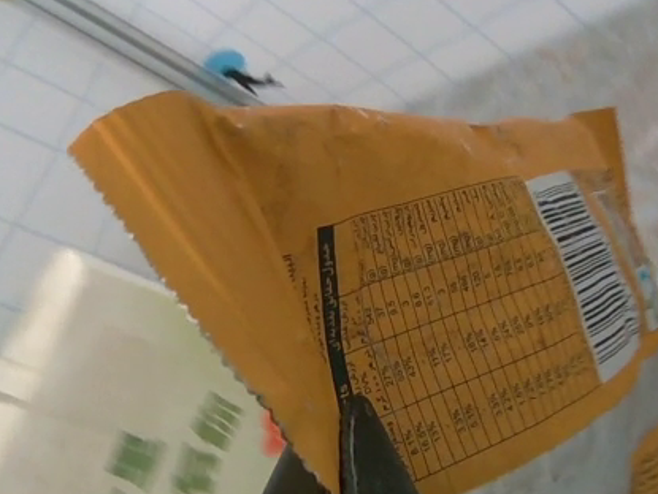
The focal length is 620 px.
depth of the spot at 257,250	3.3 inches.
the spot at 500,333 depth (from camera)	4.5 inches.
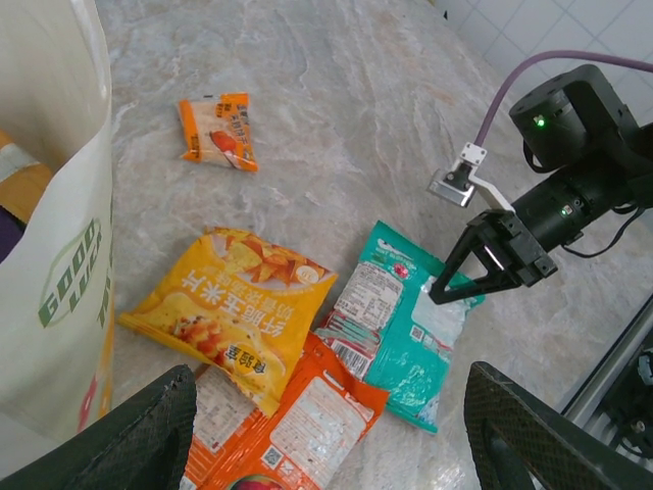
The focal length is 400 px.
depth of the spot at 584,437	2.4 inches.
the spot at 240,127 depth (from camera)	16.9 inches.
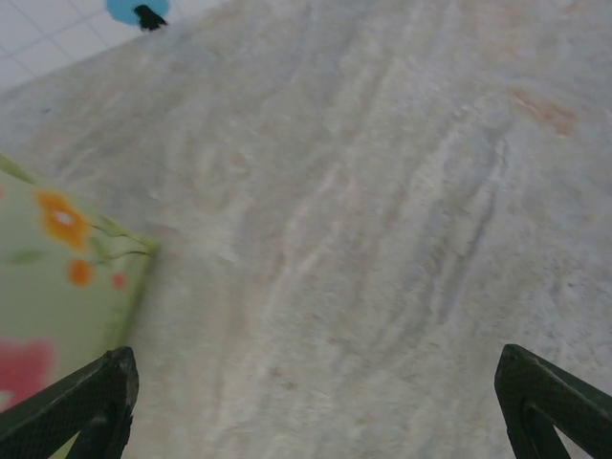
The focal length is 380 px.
depth of the spot at 362,184	10.7 inches.
the spot at 61,370 depth (from camera)	8.3 inches.
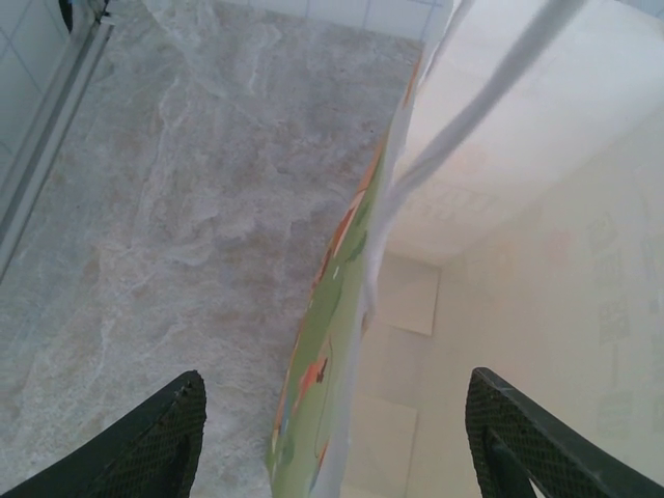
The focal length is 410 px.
depth of the spot at 291,189	16.1 inches.
the spot at 492,405 depth (from camera)	3.1 inches.
